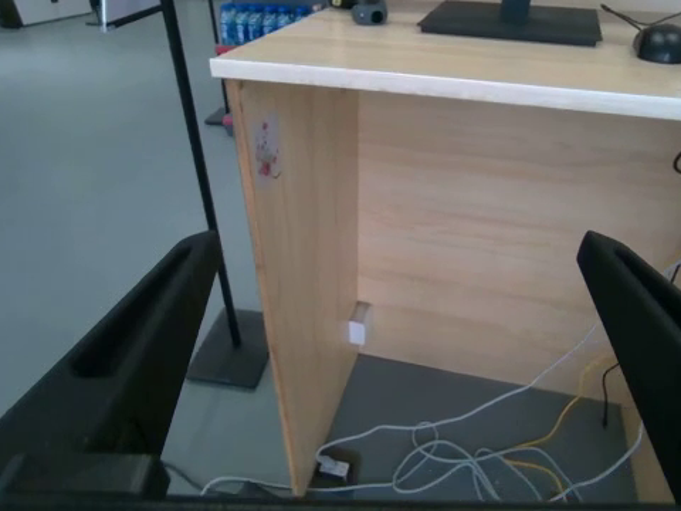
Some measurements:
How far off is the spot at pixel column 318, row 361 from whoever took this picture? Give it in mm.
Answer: Approx. 959 millimeters
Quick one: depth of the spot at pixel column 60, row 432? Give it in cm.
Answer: Approx. 7.1 centimeters
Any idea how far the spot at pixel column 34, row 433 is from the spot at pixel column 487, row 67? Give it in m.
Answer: Approx. 0.467 meters
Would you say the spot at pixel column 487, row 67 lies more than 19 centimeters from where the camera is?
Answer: Yes
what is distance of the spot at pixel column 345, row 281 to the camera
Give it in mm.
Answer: Approx. 1038 millimeters
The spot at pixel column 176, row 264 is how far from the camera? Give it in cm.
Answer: Approx. 11.4 centimeters
